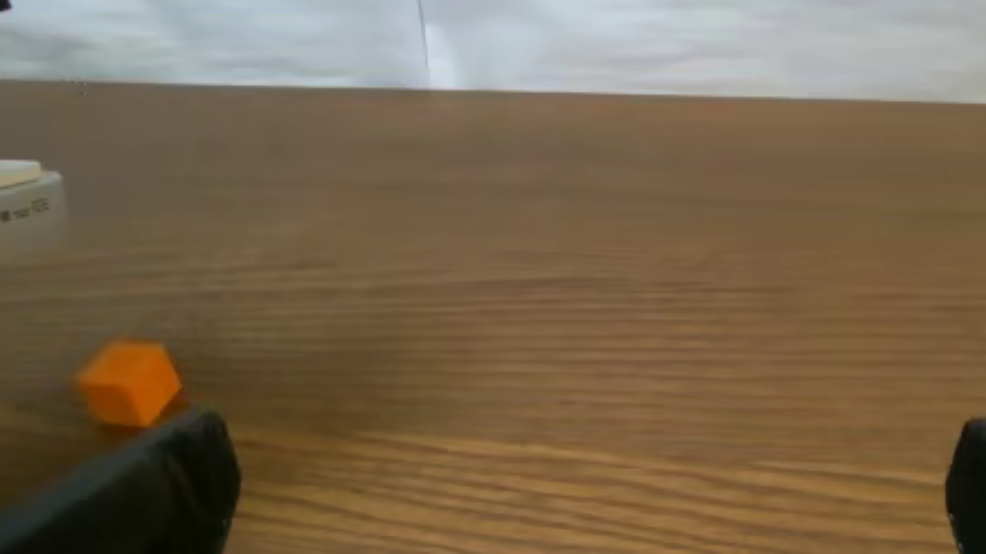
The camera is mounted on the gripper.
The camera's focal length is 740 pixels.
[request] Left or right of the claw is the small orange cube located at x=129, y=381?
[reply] left
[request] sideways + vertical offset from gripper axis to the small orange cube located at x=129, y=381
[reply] 20.5 cm left, 13.8 cm down
